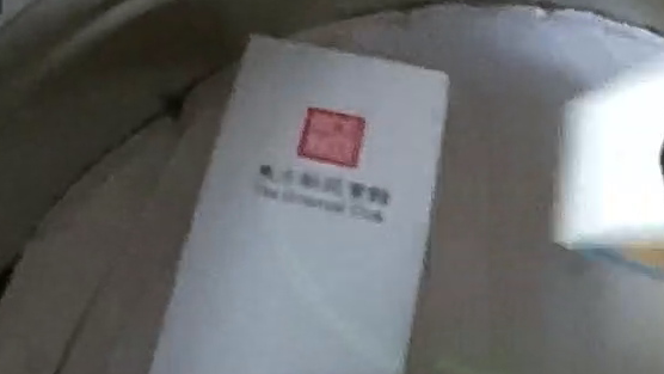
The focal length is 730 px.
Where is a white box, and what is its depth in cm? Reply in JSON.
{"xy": [299, 276], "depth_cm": 11.8}
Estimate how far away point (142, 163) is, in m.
0.147
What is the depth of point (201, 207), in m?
0.122
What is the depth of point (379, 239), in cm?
12.2
